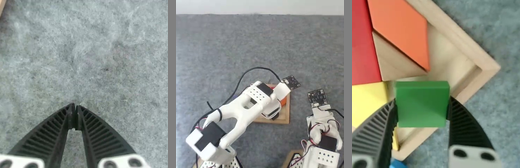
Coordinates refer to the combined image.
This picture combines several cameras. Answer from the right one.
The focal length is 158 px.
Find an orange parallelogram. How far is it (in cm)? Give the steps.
Position in the image: (401, 28)
Edges: (391, 43), (417, 12)
Size in the image = sqrt((417 - 391)^2 + (43 - 12)^2) = 40 px
Actual size ≈ 2.6 cm
Distance from the camera = focal length * actual size / size in the image = 158 * 2.6 / 40 = 10.3 cm
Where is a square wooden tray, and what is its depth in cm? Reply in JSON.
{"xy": [470, 53], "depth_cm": 11.5}
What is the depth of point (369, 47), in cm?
10.8
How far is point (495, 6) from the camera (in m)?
0.107
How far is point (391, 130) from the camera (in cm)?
9.8
